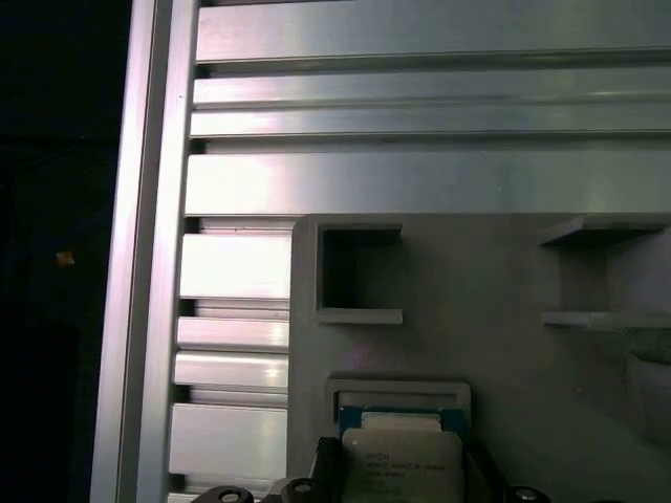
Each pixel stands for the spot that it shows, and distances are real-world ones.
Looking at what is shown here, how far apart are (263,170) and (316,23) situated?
7.8 centimetres

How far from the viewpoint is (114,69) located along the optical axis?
109.6cm

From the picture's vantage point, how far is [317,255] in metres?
0.145

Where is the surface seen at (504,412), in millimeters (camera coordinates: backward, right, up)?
(-171, 70, -65)

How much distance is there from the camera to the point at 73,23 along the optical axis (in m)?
1.125

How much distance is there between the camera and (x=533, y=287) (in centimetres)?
17.5

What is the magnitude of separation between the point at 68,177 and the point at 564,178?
1.206m

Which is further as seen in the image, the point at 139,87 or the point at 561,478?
the point at 139,87

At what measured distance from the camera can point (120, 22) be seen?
1114 millimetres

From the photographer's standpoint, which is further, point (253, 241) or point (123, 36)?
point (123, 36)

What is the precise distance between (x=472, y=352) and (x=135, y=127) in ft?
0.628

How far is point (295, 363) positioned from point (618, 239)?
0.138m

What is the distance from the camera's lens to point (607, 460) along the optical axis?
0.165 meters

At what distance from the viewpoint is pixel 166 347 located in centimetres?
19.4

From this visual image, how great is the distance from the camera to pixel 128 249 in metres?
0.199

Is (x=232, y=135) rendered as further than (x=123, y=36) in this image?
No

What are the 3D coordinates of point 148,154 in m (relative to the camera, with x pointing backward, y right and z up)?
(-0.205, -0.093, 0.051)

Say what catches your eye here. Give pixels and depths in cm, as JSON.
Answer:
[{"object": "grey fixture plate", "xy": [493, 294], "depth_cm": 17.6}, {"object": "cpu", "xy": [404, 469], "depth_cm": 12.0}]
